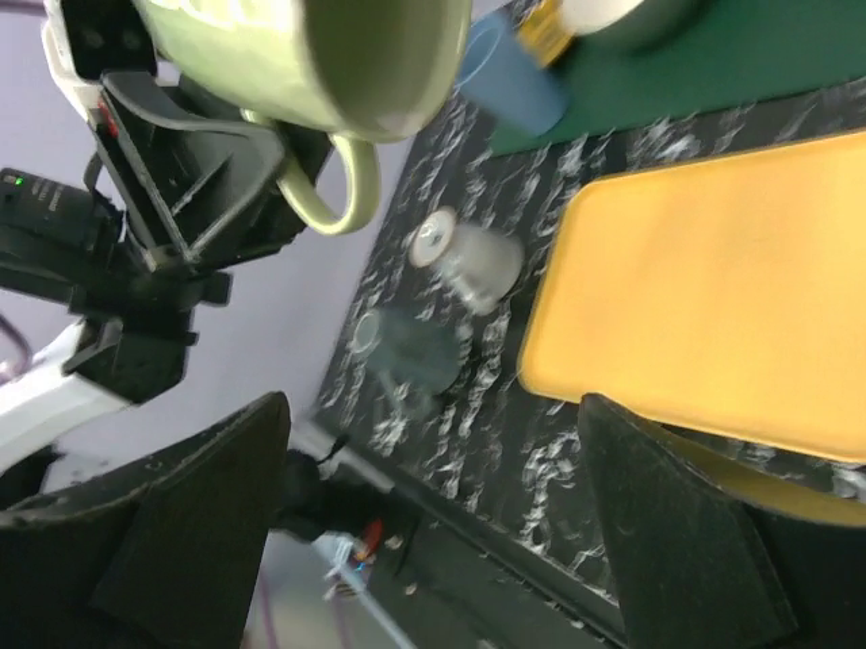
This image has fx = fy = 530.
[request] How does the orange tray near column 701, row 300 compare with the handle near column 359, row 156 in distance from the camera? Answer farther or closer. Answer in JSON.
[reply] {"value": "farther"}
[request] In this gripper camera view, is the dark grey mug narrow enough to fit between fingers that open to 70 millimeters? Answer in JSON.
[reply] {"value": false}
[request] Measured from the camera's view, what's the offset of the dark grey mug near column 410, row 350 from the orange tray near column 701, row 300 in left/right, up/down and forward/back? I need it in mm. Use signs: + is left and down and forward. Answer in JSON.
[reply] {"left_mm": 236, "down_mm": 46, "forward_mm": 169}
